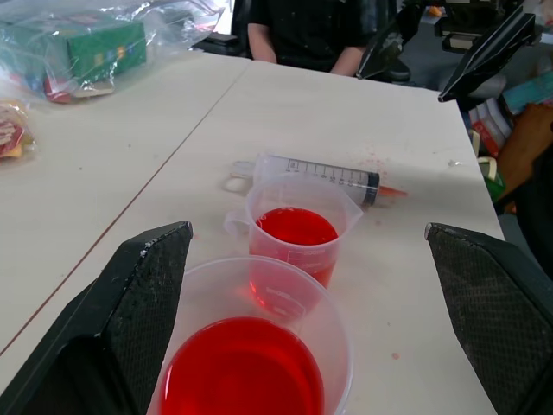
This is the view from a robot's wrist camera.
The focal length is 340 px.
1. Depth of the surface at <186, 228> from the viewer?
100 millimetres
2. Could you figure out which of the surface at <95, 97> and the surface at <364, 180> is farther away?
The surface at <95, 97>
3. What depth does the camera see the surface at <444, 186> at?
435 millimetres
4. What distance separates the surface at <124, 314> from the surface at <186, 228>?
41 millimetres
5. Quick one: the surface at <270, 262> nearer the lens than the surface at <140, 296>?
No
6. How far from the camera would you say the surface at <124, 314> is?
61 millimetres
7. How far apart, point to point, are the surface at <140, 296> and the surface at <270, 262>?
124 millimetres
